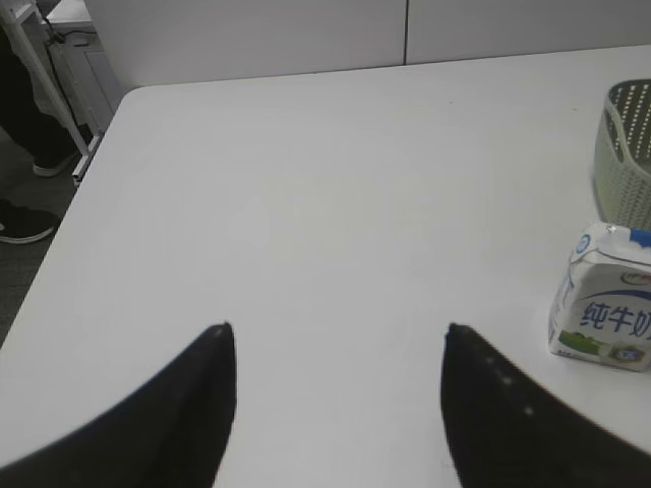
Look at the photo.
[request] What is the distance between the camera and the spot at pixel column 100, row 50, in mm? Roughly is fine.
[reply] 908
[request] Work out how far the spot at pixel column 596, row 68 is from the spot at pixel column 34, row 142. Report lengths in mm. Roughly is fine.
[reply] 1612
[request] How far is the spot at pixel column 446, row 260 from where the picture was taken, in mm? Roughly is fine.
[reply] 430
